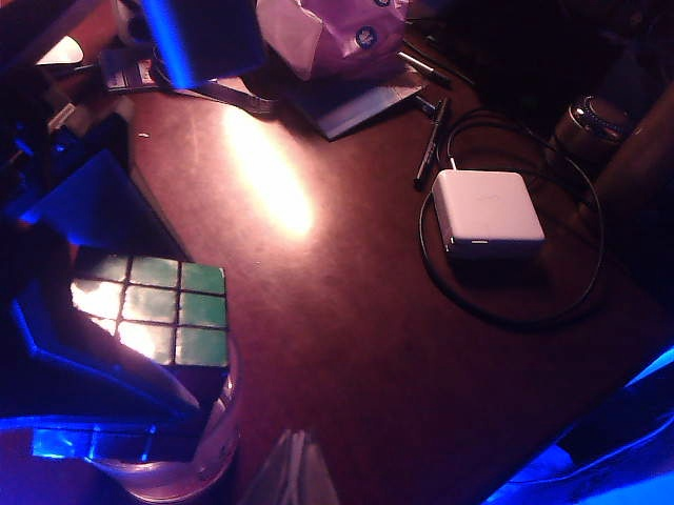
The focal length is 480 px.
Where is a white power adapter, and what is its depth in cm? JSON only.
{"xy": [488, 220], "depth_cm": 39.6}
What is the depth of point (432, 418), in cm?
32.0
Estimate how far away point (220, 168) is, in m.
0.422
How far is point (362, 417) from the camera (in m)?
0.313
